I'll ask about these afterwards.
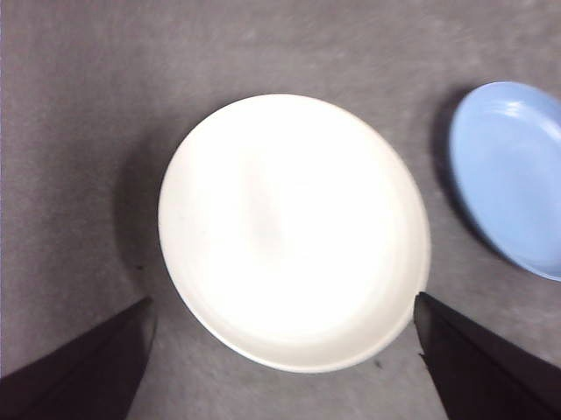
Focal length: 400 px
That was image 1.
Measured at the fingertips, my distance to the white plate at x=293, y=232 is 184 mm.
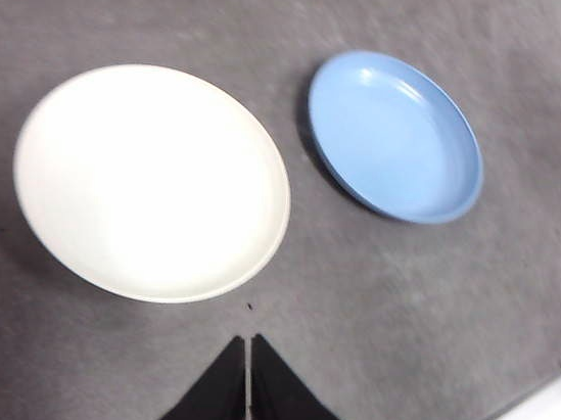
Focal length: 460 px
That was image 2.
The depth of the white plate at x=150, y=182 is 367 mm.
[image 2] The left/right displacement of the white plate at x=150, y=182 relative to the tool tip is 79 mm to the left.
